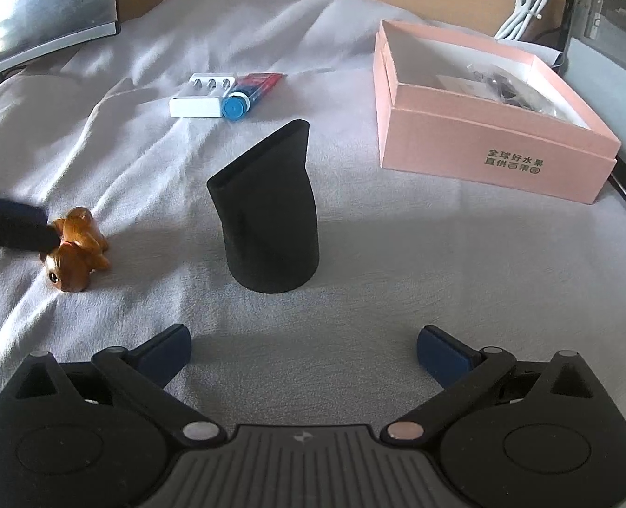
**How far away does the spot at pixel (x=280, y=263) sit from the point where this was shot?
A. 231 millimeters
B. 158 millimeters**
B.

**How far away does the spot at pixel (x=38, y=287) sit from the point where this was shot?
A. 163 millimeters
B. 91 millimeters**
A.

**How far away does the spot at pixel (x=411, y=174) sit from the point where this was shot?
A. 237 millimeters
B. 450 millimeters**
A.

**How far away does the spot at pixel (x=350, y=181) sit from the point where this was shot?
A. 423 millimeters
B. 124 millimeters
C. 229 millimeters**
C.

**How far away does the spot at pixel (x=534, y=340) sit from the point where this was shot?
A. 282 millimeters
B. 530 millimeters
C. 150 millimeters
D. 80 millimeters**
C.

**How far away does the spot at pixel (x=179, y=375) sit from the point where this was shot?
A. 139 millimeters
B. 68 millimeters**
A.

